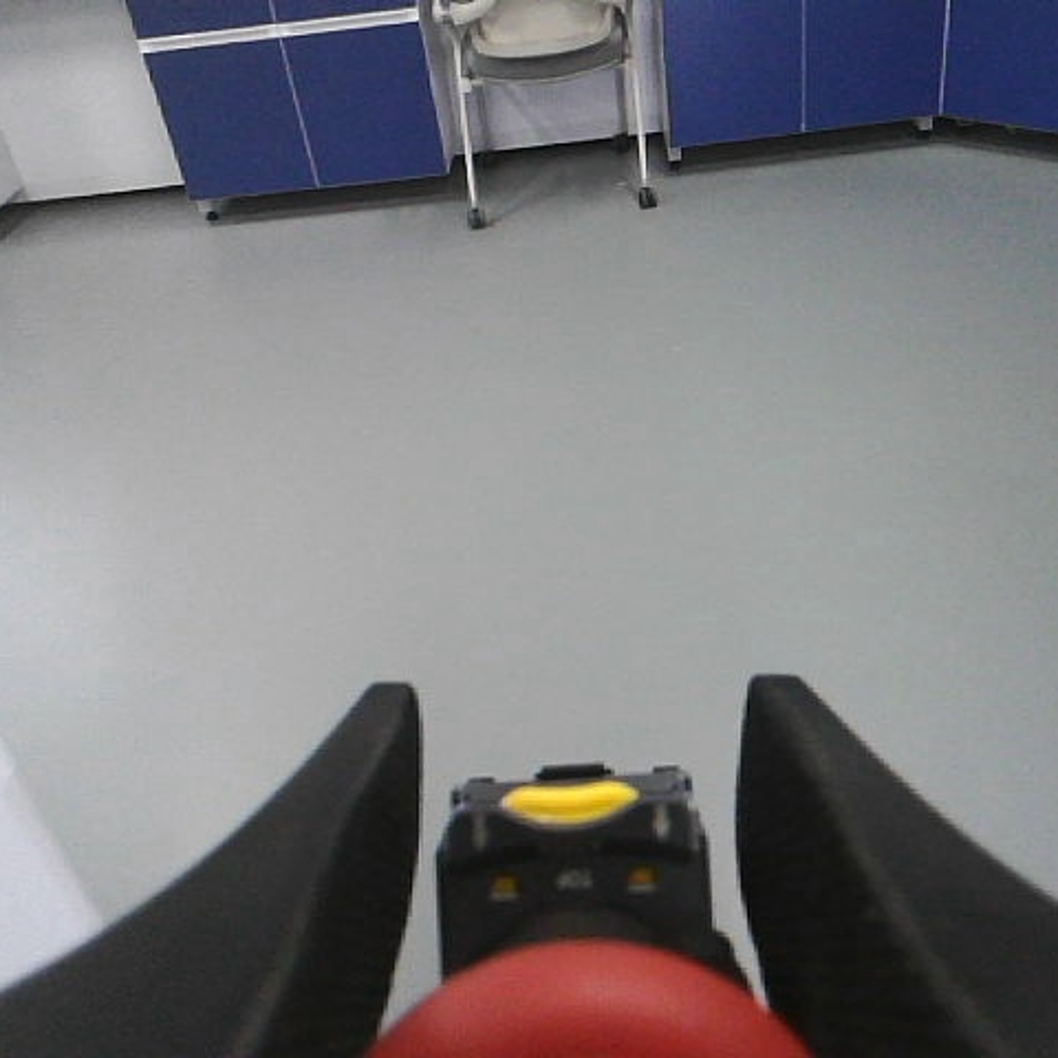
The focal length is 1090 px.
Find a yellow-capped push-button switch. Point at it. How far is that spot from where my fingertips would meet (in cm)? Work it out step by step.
Where the fingertips would meet: pixel (586, 753), depth ~ 12.0 cm
Yellow-capped push-button switch: pixel (554, 805), depth ~ 12.9 cm
Forward = object depth - fingertip depth = 12.9 - 12.0 = 0.9 cm
Right of the fingertips ~ -0.4 cm
Down from the fingertips ~ 0.8 cm
Distance = sqrt(forward**2 + right**2 + down**2) = sqrt(0.9**2 + (-0.4)**2 + 0.8**2) = 1.3 cm
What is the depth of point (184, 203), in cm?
353.1
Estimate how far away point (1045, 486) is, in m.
1.814
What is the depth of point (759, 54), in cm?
307.4
